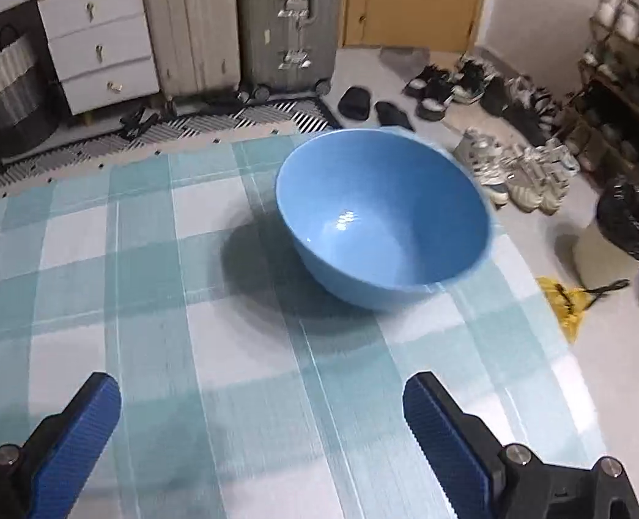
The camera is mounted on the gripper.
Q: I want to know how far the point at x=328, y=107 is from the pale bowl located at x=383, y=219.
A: About 1129 millimeters
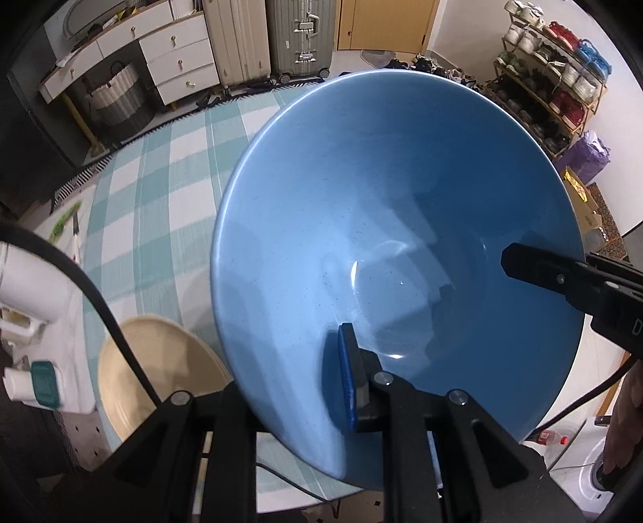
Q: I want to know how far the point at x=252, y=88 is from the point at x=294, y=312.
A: About 1526 millimeters
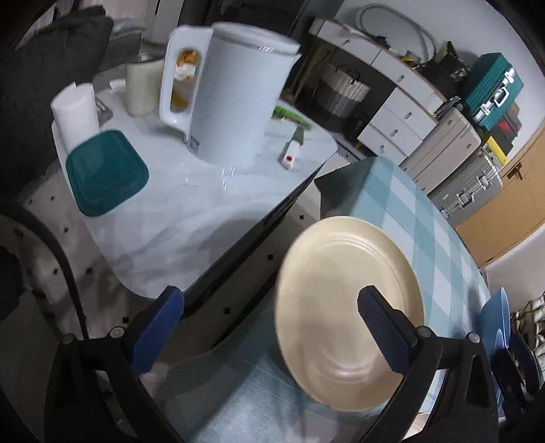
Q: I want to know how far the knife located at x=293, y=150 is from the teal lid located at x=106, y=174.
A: About 359 millimeters
